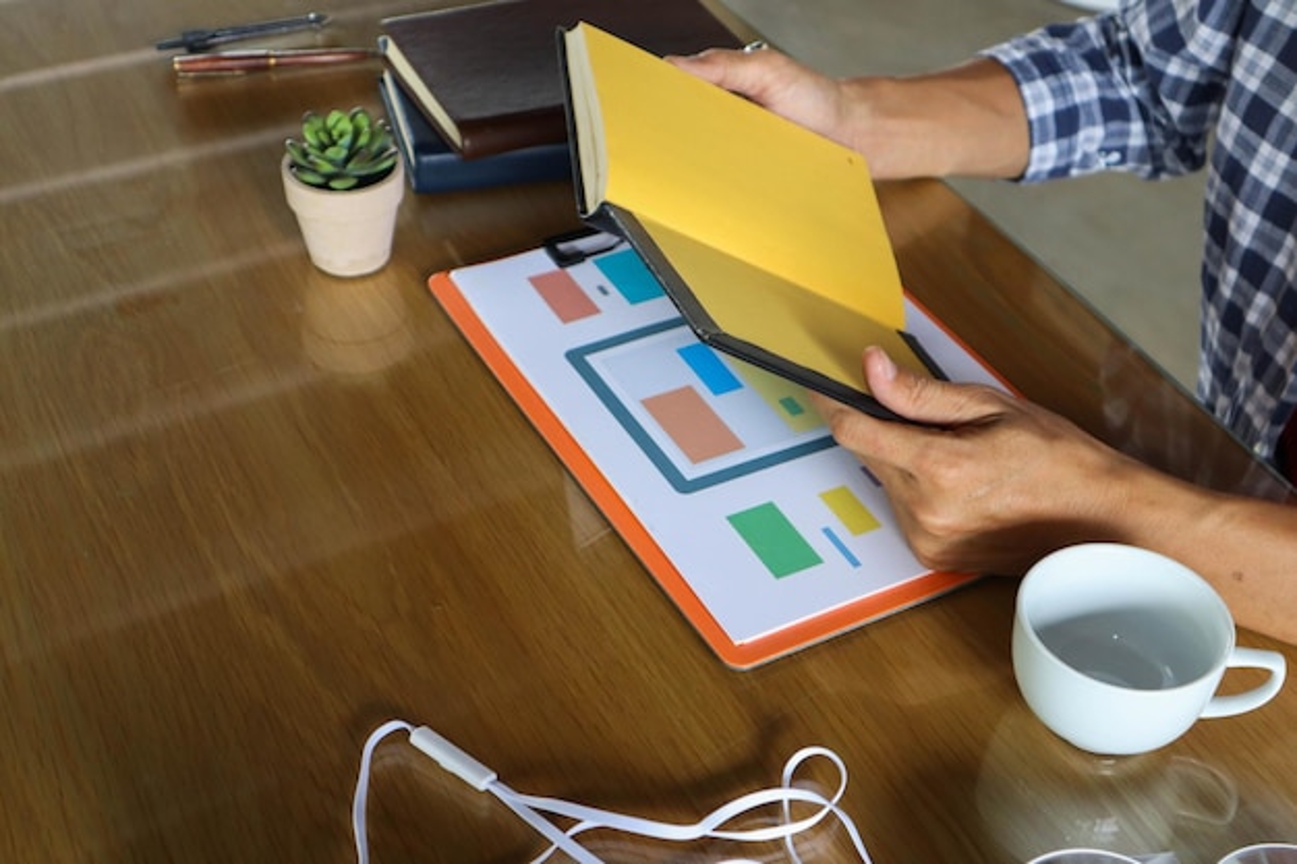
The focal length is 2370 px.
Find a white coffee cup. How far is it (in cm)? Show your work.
Location: (1128, 649)
Endpoints: (1016, 616), (1277, 693)
Size in the image = √((1277 - 1016)² + (693 - 616)²) = 272 px
Real size ≈ 12.5 cm
Distance from the camera = focal length · real size / size in the image = 2370 · 12.5 / 272 = 108.9 cm
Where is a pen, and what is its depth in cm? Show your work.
Location: (266, 61)
Endpoints: (173, 67), (378, 52)
Size in the image = √((378 - 173)² + (67 - 52)²) = 206 px
Real size ≈ 12.5 cm
Distance from the camera = focal length · real size / size in the image = 2370 · 12.5 / 206 = 143.8 cm
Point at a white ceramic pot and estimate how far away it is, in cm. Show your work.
Location: (347, 222)
Endpoints: (289, 206), (394, 231)
Size in the image = √((394 - 289)² + (231 - 206)²) = 108 px
Real size ≈ 5.8 cm
Distance from the camera = focal length · real size / size in the image = 2370 · 5.8 / 108 = 127.3 cm
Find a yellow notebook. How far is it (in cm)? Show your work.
Location: (738, 218)
Endpoints: (560, 44), (937, 371)
Size in the image = √((937 - 560)² + (371 - 44)²) = 499 px
Real size ≈ 25.4 cm
Distance from the camera = focal length · real size / size in the image = 2370 · 25.4 / 499 = 120.6 cm
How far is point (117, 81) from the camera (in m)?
1.431
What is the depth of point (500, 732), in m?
1.065
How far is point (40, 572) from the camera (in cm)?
111.8
